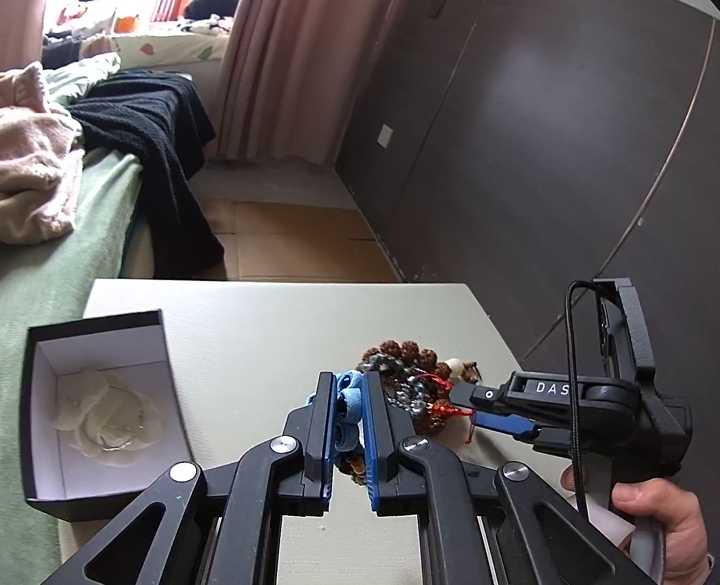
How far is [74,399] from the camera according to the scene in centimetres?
15.4

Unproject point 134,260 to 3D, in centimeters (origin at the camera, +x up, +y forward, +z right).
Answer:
(6.2, 49.6, -41.7)

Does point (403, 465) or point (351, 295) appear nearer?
point (403, 465)

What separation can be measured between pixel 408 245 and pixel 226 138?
3.185 ft

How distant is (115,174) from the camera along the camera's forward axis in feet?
1.228

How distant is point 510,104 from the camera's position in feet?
2.243

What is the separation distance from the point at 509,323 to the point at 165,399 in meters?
0.744

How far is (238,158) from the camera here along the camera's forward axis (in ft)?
4.589

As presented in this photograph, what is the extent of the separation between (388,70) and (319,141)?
50.5 cm

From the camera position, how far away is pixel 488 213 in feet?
2.604

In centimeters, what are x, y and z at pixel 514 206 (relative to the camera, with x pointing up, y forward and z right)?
(21.1, 71.4, 38.0)

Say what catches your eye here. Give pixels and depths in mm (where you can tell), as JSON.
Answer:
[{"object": "blue braided bracelet", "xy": [347, 403]}, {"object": "open black box", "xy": [101, 406], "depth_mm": 160}, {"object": "table", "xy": [249, 332], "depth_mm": 263}]

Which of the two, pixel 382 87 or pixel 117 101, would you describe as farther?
pixel 382 87

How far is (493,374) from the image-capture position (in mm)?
317

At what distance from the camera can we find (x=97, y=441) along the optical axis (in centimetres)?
14.4

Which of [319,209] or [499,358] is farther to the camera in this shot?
[319,209]

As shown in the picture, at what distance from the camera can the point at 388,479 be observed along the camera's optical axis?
0.072m

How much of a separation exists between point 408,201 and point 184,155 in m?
0.782
